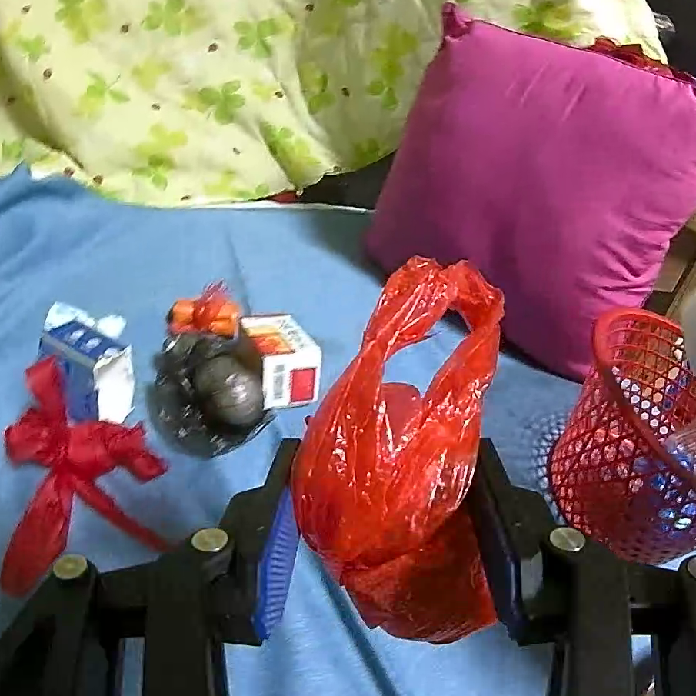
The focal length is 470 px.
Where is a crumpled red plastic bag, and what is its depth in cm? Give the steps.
Pixel: (398, 441)
Edges: (303, 447), (479, 451)
Apparent size = sqrt((479 - 303)^2 + (451 - 447)^2) = 176 px
Real size ≈ 4.0 cm
Depth = focal length * real size / apparent size = 470 * 4.0 / 176 = 10.7 cm
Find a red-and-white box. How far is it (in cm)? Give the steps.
Pixel: (287, 367)
Edges: (261, 365), (319, 347)
Apparent size = sqrt((319 - 261)^2 + (365 - 347)^2) = 61 px
Real size ≈ 4.7 cm
Depth = focal length * real size / apparent size = 470 * 4.7 / 61 = 36.2 cm
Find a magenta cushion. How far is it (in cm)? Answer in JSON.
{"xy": [544, 179], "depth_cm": 43.7}
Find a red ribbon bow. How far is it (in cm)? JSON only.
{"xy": [75, 456], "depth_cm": 26.7}
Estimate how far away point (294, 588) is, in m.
0.256
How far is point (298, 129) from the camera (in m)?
0.885
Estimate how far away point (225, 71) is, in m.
0.819
